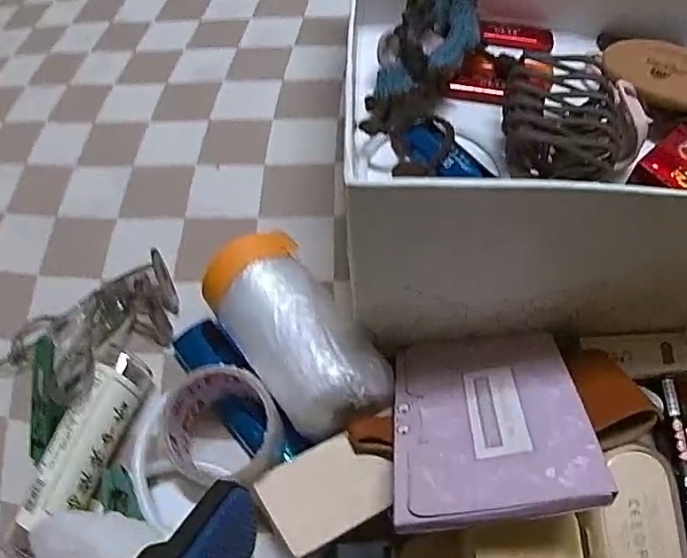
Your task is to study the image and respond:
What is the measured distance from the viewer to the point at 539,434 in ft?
0.531

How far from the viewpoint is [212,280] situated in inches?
8.71

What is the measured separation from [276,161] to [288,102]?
0.051 m

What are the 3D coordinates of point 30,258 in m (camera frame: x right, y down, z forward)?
(-0.173, -0.015, 0.263)

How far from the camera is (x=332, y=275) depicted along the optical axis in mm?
261

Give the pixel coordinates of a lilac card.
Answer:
(495, 424)

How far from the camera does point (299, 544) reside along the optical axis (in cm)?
17.1

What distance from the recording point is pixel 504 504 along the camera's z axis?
0.459 ft

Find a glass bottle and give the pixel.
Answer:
(78, 459)

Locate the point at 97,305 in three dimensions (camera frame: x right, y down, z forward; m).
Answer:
(-0.115, 0.010, 0.234)

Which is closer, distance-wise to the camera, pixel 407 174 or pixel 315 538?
pixel 315 538

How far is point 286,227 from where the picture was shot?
27.6 cm

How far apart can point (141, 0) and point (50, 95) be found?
12.0cm

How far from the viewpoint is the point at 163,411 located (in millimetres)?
188

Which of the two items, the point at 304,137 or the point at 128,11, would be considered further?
the point at 128,11

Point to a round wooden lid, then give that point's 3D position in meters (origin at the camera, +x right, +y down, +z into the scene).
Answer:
[668,75], at (0.206, -0.142, 0.296)

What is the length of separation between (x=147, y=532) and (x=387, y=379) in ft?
0.335

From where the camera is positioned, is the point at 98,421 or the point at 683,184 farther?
the point at 683,184

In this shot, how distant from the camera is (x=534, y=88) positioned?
0.263m

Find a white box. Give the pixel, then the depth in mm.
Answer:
(642, 255), 163 mm

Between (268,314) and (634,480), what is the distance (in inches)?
5.79
